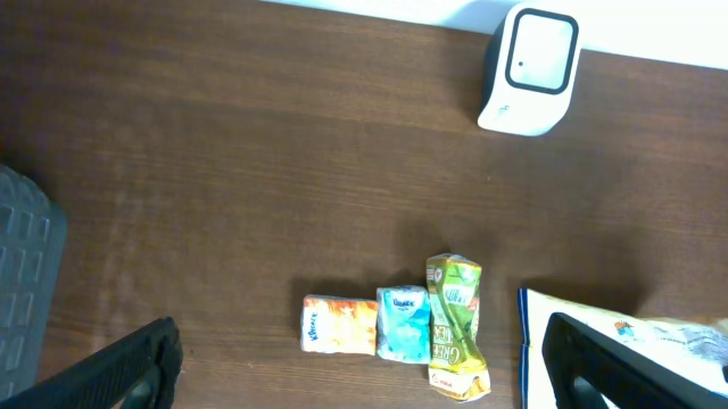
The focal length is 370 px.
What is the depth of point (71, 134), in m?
0.408
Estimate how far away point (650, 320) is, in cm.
38.0
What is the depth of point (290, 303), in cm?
39.2
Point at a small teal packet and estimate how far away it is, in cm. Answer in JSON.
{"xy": [403, 319], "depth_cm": 36.7}
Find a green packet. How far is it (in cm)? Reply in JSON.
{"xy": [458, 368], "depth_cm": 34.8}
